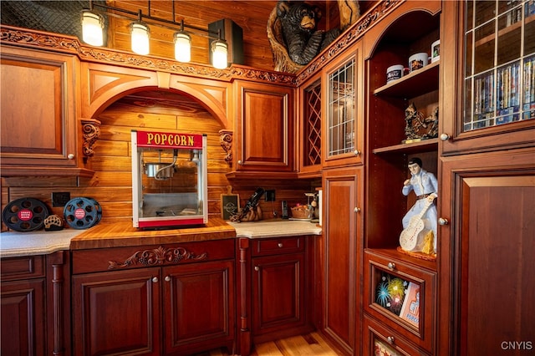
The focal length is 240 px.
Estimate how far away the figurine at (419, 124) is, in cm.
131.4
